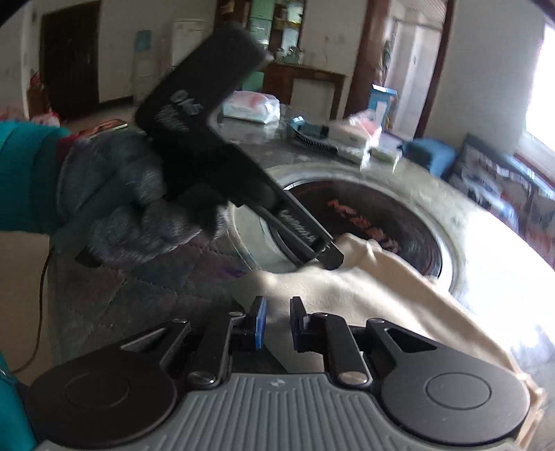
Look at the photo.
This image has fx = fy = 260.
Looking through the camera, the cream garment at (364, 298) is about 7 in away.
The camera is separated from point (156, 71) by 140 in.
In this image, the depth of point (75, 355) is roughly 5 in.
Of the two, point (445, 71) and point (317, 28), the one nearest the camera is point (445, 71).
